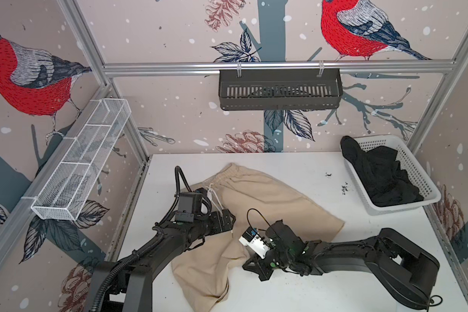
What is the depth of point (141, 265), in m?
0.480
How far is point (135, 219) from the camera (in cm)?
103.8
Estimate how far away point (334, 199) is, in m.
1.069
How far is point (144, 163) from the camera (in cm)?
125.8
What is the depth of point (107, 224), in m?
0.993
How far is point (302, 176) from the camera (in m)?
1.158
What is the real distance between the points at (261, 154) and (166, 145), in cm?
42.2
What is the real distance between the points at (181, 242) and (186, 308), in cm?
31.4
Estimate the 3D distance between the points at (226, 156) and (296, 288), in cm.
64.8
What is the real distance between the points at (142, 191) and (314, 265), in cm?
77.3
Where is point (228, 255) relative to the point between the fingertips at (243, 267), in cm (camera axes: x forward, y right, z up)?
1.8, -5.0, 3.3
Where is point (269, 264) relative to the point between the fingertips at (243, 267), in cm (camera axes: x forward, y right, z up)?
-8.2, 7.9, 3.6
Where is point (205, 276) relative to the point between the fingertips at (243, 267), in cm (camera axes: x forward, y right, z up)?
0.6, -11.9, -2.8
